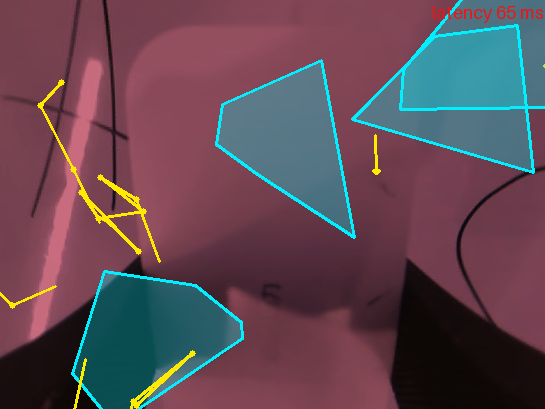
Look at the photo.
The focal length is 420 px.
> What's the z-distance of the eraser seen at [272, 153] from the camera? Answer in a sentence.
The range from the camera to the eraser seen at [272, 153] is 8.7 centimeters.
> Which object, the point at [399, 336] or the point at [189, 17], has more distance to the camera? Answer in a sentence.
Of the point at [399, 336] and the point at [189, 17], the one with the larger depth is the point at [189, 17].
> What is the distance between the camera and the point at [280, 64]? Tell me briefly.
The point at [280, 64] sits 8.3 centimeters from the camera.
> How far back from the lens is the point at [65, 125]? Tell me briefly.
The scene depth at the point at [65, 125] is 23.9 centimeters.
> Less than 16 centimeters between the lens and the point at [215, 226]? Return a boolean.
True
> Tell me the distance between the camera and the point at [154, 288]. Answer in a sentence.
From the viewpoint of this photo, the point at [154, 288] is 9.9 centimeters away.
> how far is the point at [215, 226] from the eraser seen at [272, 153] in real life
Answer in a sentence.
The direct distance between the eraser seen at [272, 153] and the point at [215, 226] works out to 2.1 centimeters.
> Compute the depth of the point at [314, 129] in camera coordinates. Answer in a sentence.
The range from the camera to the point at [314, 129] is 8.6 centimeters.
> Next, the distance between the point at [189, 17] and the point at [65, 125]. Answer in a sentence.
The 3D distance between the point at [189, 17] and the point at [65, 125] comes to 9.4 centimeters.
